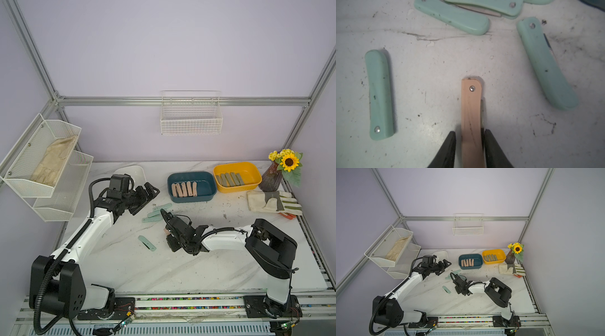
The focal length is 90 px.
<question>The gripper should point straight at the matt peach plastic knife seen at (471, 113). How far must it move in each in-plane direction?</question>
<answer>Right by 2 millimetres and up by 22 millimetres.</answer>
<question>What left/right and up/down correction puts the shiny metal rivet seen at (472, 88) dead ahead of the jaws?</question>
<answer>Right by 3 millimetres and up by 40 millimetres.</answer>
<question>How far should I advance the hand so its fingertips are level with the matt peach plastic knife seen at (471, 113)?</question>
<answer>7 millimetres.</answer>
